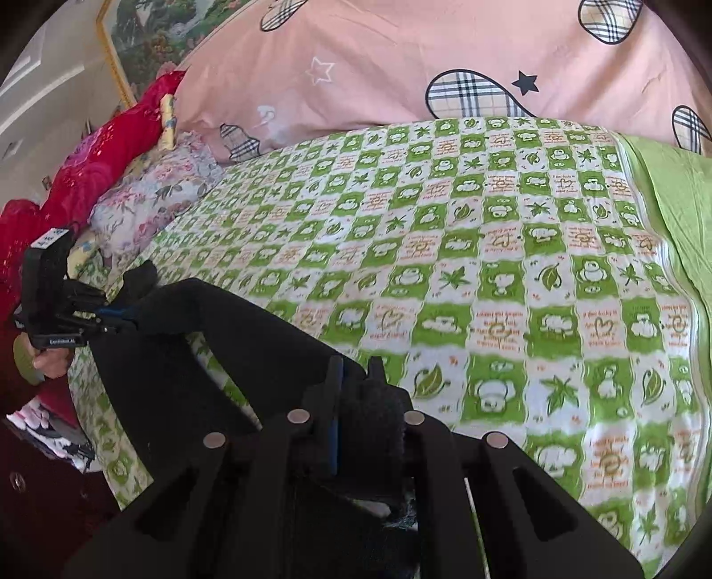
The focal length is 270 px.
The point at x=363, y=364 lies at roughly 18.8 cm from the camera.
Between the point at x=511, y=364 and the point at x=253, y=72, the one that comes first in depth is the point at x=511, y=364.
The distance between the camera and the point at x=460, y=109 comes out to 35.7 cm.
Along the camera's viewing axis, the point at x=482, y=169 is 28.8 cm out.
The camera is separated from the point at x=148, y=266 by 45.6 cm.
The 3D distance between the point at x=482, y=169 and the point at x=460, y=109 comes to 17.0 cm.
A string stretched from the point at x=511, y=364 to the point at x=148, y=266 would measure 62.1 cm.
The straight-line distance between the point at x=253, y=72 and the point at x=340, y=199 is 38.5 cm.
